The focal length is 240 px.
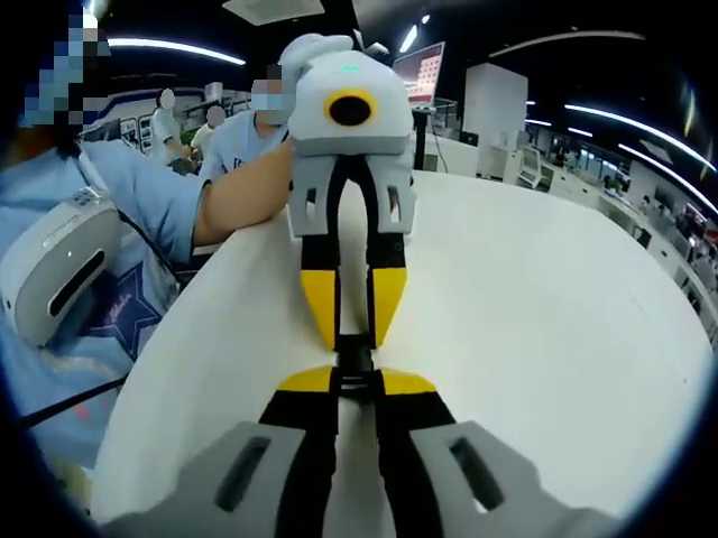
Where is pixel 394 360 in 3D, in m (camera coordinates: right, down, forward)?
(0.022, 0.058, 0.139)

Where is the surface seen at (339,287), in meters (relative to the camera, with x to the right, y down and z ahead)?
(-0.012, 0.013, 0.149)

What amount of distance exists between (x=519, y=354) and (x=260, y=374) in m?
0.177

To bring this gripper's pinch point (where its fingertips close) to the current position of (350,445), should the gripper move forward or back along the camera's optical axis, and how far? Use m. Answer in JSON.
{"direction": "back", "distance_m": 0.034}

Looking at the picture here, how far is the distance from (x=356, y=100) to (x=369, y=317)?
12.5 centimetres

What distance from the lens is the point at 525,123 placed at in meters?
3.475

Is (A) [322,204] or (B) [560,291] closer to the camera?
(A) [322,204]

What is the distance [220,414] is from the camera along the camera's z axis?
0.324 ft

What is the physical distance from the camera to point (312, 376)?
97 millimetres

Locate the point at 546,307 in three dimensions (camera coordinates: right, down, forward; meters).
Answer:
(0.181, 0.039, 0.171)

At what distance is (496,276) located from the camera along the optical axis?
0.211m

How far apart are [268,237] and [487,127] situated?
5.419m

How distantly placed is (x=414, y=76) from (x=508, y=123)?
4912mm

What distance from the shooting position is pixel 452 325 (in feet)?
0.530

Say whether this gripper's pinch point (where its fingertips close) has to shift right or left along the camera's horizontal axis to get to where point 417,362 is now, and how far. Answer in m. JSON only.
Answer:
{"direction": "right", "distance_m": 0.026}

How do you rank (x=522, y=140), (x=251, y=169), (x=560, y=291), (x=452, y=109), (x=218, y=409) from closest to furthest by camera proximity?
(x=218, y=409), (x=560, y=291), (x=251, y=169), (x=522, y=140), (x=452, y=109)

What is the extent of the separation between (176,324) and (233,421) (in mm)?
103

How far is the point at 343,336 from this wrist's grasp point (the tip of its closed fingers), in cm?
2.8

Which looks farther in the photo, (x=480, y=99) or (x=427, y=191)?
(x=480, y=99)

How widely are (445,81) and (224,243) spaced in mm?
6407

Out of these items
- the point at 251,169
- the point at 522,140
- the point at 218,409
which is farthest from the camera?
the point at 522,140

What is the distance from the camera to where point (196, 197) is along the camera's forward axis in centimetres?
25.1

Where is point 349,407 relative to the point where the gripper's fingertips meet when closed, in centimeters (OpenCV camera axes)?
(-1.6, 2.1, -1.5)

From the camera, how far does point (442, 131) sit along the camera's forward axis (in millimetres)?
4615

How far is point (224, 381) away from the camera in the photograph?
0.117 meters

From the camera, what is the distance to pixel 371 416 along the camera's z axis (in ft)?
0.355

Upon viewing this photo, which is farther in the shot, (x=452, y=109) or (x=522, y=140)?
(x=452, y=109)
